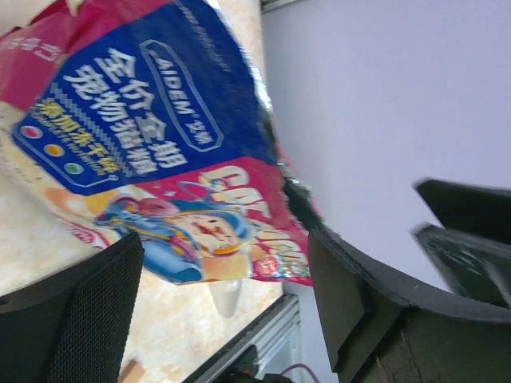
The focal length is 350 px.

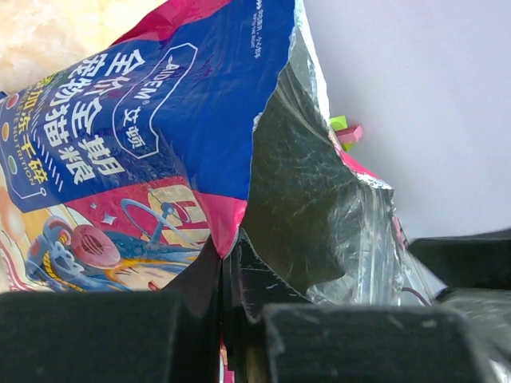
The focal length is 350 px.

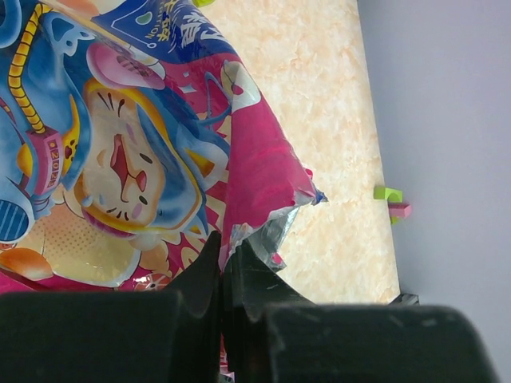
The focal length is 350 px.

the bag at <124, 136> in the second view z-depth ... 15.1 centimetres
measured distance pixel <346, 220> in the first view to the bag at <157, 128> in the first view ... 67.3 centimetres
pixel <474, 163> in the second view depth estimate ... 65.6 centimetres
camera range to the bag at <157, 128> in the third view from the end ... 22.1 centimetres
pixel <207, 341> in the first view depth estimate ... 63.4 centimetres
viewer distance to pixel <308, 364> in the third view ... 3.0 centimetres
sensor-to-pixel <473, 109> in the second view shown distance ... 60.5 centimetres
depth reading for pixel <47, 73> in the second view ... 36.9 centimetres
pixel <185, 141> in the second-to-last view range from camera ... 12.6 centimetres
